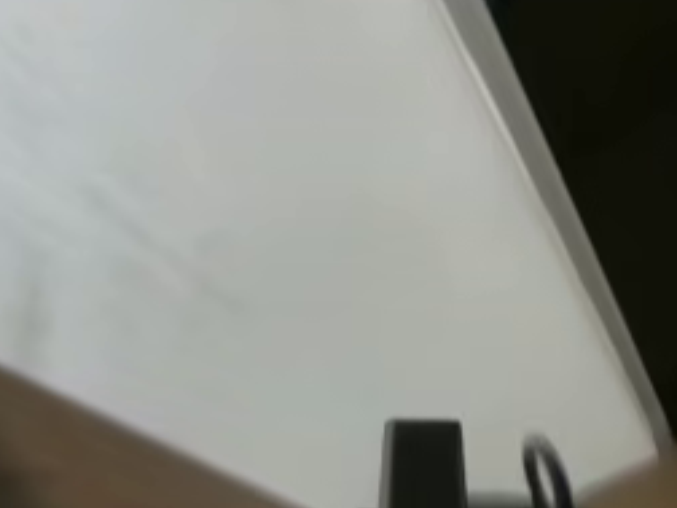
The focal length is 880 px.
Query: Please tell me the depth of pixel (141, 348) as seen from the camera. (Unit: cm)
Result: It's about 63.0 cm away.
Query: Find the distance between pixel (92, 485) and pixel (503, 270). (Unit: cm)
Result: Roughly 34.1 cm in a straight line.
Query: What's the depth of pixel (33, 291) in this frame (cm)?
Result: 55.9 cm.
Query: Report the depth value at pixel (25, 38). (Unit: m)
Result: I'd estimate 0.427 m.
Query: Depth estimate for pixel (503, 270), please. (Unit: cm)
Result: Estimated at 67.5 cm.
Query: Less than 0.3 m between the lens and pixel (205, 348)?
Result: No
